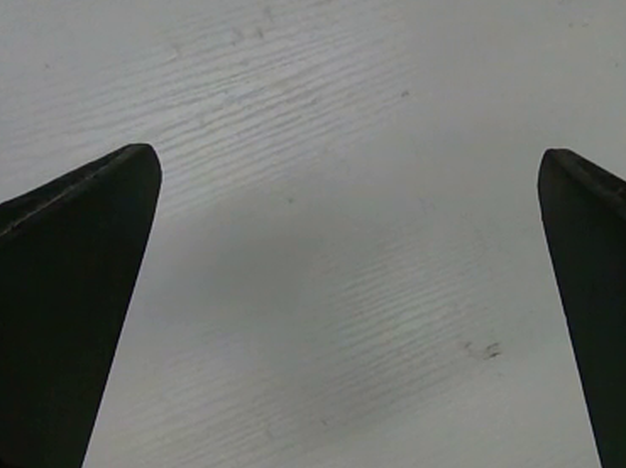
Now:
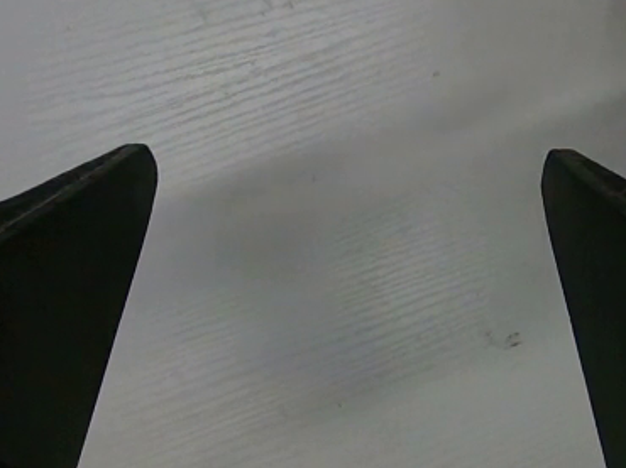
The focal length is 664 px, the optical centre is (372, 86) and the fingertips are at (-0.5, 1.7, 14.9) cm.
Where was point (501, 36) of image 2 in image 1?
[468, 54]
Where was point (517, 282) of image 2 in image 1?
[494, 293]
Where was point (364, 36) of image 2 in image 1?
[333, 61]
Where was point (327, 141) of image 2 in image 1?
[302, 163]
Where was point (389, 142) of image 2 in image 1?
[363, 162]
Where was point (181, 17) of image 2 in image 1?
[156, 51]
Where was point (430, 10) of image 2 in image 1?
[396, 33]
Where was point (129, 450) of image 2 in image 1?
out of view
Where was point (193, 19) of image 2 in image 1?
[167, 52]
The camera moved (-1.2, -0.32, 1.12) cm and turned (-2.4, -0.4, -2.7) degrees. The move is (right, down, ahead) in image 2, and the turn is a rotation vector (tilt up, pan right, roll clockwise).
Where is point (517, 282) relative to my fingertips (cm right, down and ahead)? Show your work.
Same point in image 1: (494, 293)
Lens distortion: small
With the camera's turn undone = (494, 293) rotated by (2.4, 0.4, 2.7) degrees = (488, 269)
Disparity in x = 488 - 517 = -29 px
Pixels from centre = 488 - 372 = 116 px
Depth = (focal length * move right - pixels from centre * move ahead) / disparity = (664 * (-1.2) - 116 * 1.12) / (-29) = (-796.8 - 129.92) / (-29) = -926.72 / (-29) = 32.0 cm
Right of the camera = (x - centre x) * depth / focal length = (517 - 372) * 32.0 / 664 = 7.0 cm
Down from the camera = (y - centre y) * depth / focal length = (282 - 86) * 32.0 / 664 = 9.4 cm
From the fingertips = (right, down, depth) - fingertips = (7.0, 9.4, 32.0) - (-0.5, 1.7, 14.9) = (7.5, 7.7, 17.1) cm
Is that point where the fingertips would close? no
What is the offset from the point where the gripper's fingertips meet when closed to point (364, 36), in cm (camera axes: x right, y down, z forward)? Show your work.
Same point in image 1: (333, 61)
Lens distortion: small
With the camera's turn undone = (333, 61) rotated by (2.4, 0.4, 2.7) degrees = (339, 31)
Disparity in x = 339 - 364 = -25 px
Pixels from centre = 339 - 372 = -33 px
Depth = (focal length * move right - pixels from centre * move ahead) / disparity = (664 * (-1.2) - (-33) * 1.12) / (-25) = (-796.8 - (-36.96)) / (-25) = -759.84 / (-25) = 30.4 cm
Right of the camera = (x - centre x) * depth / focal length = (364 - 372) * 30.4 / 664 = -0.4 cm
Down from the camera = (y - centre y) * depth / focal length = (36 - 86) * 30.4 / 664 = -2.3 cm
From the fingertips = (right, down, depth) - fingertips = (-0.4, -2.3, 30.4) - (-0.5, 1.7, 14.9) = (0.1, -4.0, 15.5) cm
Is that point where the fingertips would close? no
